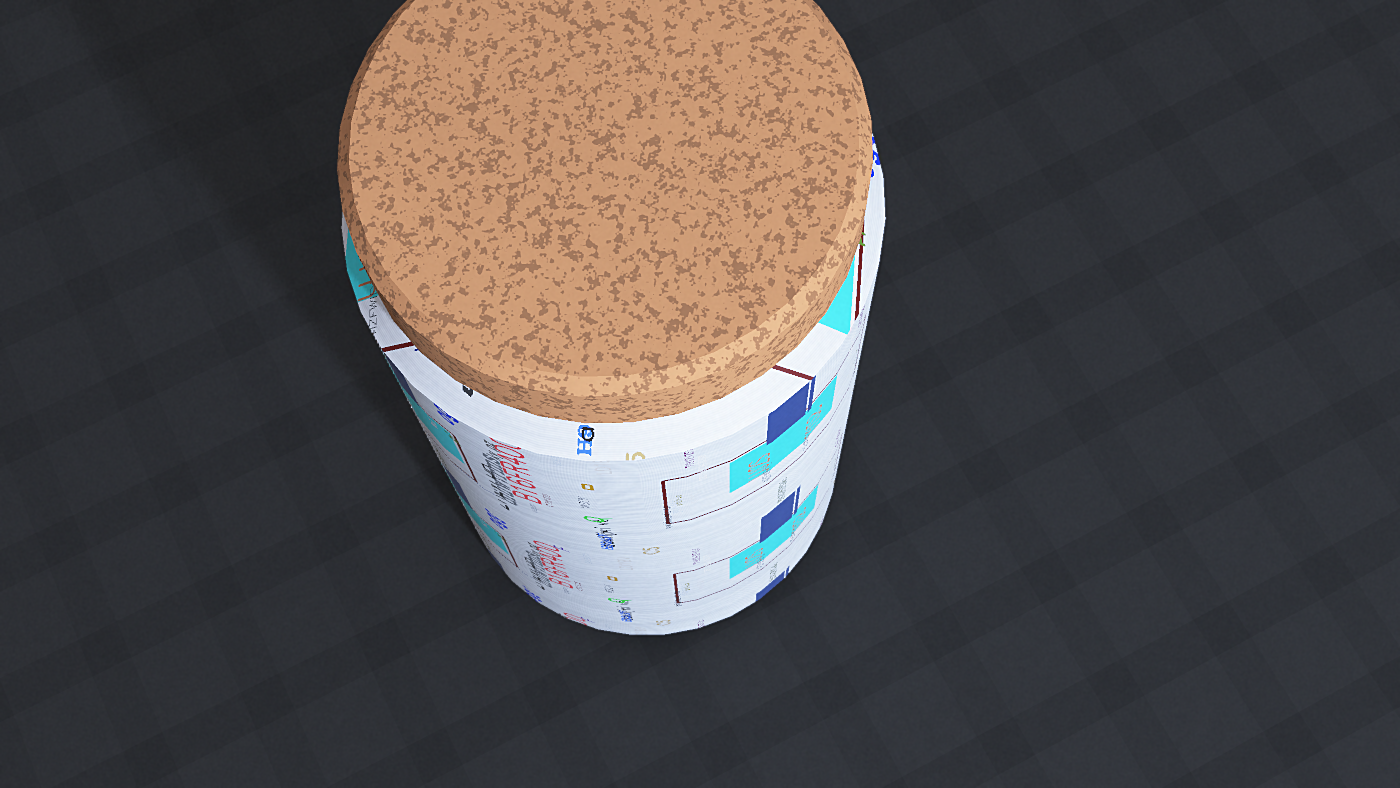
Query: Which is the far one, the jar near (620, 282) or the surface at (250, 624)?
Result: Looks like the surface at (250, 624).
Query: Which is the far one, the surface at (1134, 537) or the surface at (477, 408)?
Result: Looks like the surface at (1134, 537).
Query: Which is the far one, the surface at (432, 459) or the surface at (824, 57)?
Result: Looks like the surface at (432, 459).
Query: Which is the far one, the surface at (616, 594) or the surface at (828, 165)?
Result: Looks like the surface at (616, 594).
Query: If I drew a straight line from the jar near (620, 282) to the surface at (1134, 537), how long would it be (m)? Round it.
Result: 0.18 meters or so.
